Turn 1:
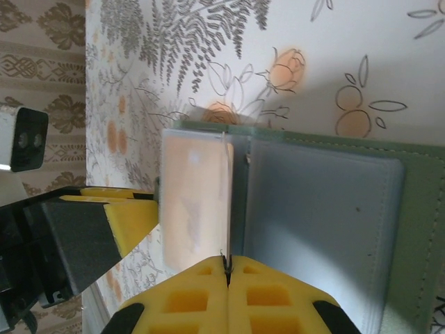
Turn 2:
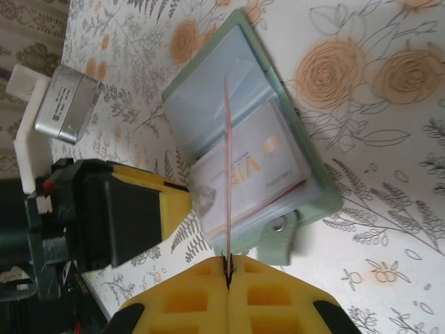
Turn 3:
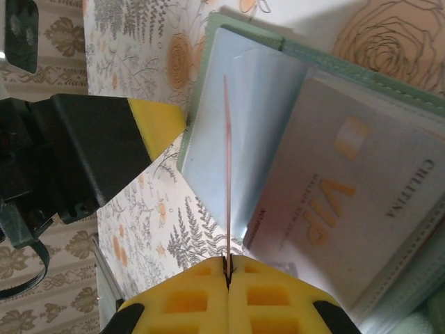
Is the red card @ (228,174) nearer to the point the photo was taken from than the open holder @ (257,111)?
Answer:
No.
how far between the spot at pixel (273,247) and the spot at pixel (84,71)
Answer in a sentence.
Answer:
The distance is about 0.56 m.
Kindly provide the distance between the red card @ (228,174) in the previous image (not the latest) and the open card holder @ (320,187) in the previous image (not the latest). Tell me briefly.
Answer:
About 0.06 m, straight-line.
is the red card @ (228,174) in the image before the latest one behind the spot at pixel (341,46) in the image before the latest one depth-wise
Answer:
Yes.
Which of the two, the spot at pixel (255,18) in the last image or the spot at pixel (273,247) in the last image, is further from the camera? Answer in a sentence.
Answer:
It's the spot at pixel (255,18) in the last image.
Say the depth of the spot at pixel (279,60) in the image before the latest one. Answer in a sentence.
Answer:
The spot at pixel (279,60) in the image before the latest one sits about 0.18 m away.
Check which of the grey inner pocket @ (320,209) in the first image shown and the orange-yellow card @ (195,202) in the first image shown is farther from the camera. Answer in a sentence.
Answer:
The orange-yellow card, it's more distant.
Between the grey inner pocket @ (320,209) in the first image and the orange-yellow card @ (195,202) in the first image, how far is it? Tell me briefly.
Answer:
Roughly 0.07 m in a straight line.
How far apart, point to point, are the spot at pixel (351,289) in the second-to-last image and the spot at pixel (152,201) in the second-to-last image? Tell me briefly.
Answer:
Straight line: 0.13 m.
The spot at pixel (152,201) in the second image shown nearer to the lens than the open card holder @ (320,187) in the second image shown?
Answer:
No.
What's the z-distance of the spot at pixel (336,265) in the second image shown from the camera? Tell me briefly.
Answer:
Estimated at 0.15 m.
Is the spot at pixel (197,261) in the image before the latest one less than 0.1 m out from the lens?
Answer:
No.
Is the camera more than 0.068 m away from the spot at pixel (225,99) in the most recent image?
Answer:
Yes.
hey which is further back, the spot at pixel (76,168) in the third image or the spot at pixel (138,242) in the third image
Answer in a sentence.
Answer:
The spot at pixel (138,242) in the third image sits farther back.
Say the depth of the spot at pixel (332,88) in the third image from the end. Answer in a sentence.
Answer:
Its depth is about 0.10 m.
